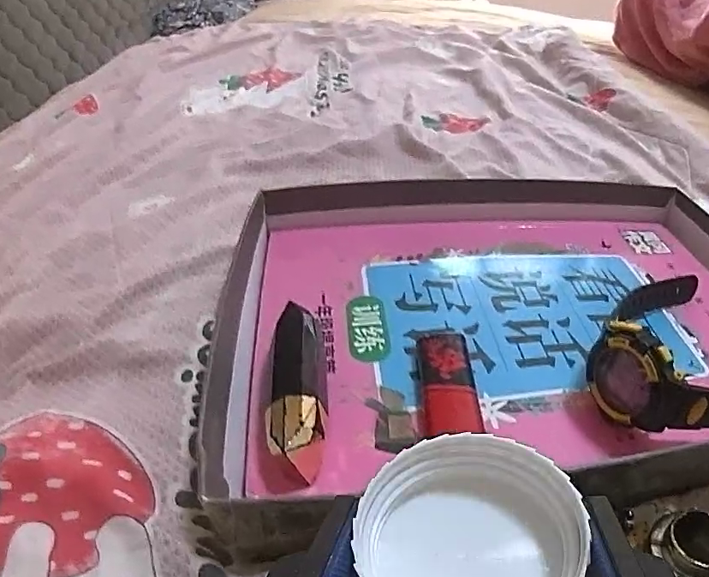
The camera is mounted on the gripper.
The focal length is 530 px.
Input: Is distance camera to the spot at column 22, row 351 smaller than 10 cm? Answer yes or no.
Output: no
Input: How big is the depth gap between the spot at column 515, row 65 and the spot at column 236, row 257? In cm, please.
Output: 46.7 cm
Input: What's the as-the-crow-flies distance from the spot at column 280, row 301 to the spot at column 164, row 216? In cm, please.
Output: 14.6 cm
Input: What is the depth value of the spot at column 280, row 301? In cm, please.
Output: 28.6 cm
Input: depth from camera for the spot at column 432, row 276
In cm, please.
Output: 29.9 cm
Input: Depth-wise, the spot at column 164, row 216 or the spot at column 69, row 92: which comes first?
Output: the spot at column 164, row 216
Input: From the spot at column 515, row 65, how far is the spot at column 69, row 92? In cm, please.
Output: 66.7 cm
